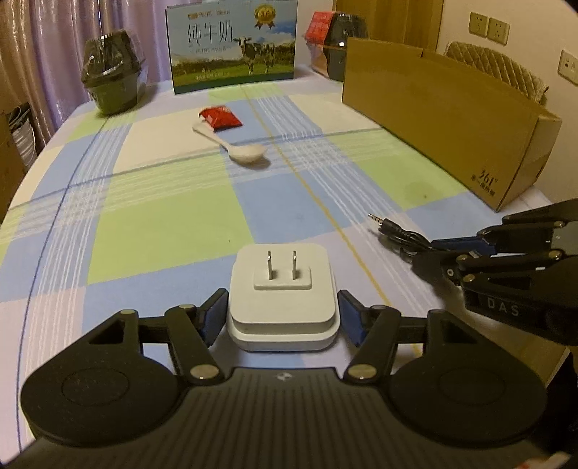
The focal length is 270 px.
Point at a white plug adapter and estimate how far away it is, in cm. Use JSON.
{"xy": [284, 292], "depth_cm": 13.7}
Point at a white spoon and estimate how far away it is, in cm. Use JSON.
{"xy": [247, 153], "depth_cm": 29.1}
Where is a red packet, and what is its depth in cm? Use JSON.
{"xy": [219, 118], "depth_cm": 35.5}
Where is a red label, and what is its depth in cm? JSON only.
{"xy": [316, 35], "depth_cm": 52.1}
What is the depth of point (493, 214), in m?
0.246
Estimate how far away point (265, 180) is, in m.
0.274
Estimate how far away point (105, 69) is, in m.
0.346
